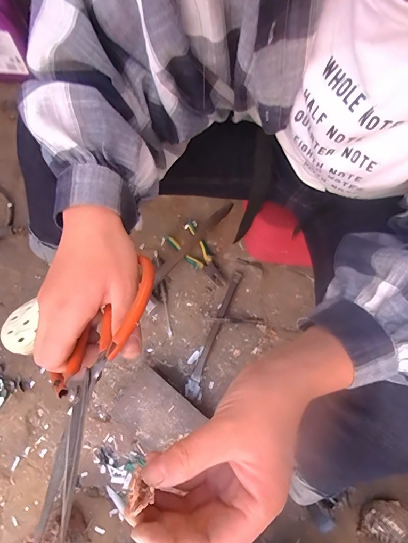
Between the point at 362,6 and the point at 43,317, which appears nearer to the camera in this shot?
the point at 362,6

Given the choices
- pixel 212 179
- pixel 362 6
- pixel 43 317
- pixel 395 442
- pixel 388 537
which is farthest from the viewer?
pixel 388 537

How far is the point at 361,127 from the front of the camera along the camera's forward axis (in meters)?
0.246

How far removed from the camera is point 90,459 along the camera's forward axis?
0.678 metres

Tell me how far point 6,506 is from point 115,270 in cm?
67.4

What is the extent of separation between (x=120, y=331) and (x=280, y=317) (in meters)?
0.613

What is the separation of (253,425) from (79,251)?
179 millimetres

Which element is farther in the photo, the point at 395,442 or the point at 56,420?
the point at 56,420

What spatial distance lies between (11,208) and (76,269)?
70.2cm

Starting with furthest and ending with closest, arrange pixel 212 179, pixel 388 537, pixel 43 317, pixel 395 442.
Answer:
pixel 388 537
pixel 212 179
pixel 395 442
pixel 43 317

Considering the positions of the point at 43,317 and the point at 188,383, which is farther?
the point at 188,383

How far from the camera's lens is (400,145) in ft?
0.853

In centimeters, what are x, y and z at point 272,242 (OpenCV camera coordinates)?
(13.9, -5.9, 66.6)

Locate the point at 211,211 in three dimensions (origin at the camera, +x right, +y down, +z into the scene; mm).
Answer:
(19, -160, 870)

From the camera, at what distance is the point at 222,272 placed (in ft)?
2.667

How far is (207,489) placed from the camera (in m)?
0.223

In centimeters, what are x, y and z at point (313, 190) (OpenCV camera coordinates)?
(16.3, -12.0, 49.1)

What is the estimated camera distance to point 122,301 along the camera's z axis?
0.248m

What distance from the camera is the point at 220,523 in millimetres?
190

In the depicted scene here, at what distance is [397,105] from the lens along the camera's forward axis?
0.220 metres

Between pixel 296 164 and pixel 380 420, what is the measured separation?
1.129 feet

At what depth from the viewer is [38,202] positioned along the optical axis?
20.23 inches

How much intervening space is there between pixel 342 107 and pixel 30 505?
2.718 feet
